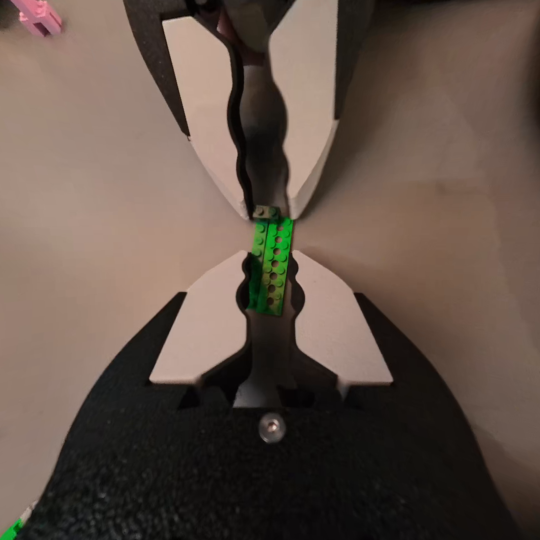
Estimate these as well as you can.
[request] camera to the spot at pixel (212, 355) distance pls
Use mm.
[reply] Maybe 69 mm.
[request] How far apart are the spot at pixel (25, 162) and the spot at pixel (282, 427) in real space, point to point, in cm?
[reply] ~27.1 cm
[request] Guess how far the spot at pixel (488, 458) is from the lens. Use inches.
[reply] The spot at pixel (488, 458) sits about 4.6 in away.
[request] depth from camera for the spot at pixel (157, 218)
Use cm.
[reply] It's 16.3 cm away.
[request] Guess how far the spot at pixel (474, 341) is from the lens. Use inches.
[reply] It's about 5.0 in away.
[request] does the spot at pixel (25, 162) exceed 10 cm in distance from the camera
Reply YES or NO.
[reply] YES
